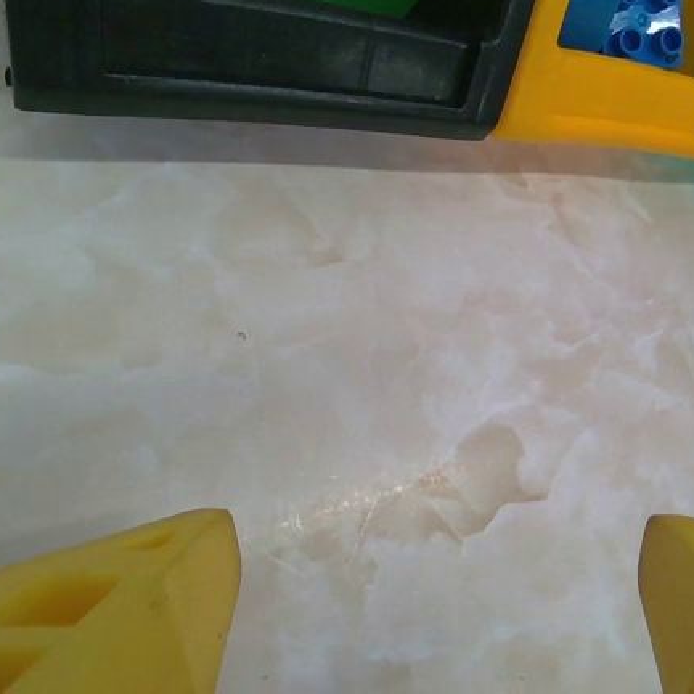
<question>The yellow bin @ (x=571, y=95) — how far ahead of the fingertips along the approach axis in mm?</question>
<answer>139 mm.</answer>
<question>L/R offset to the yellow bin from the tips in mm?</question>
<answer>Right by 41 mm.</answer>
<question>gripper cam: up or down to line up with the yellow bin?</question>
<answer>Up.</answer>
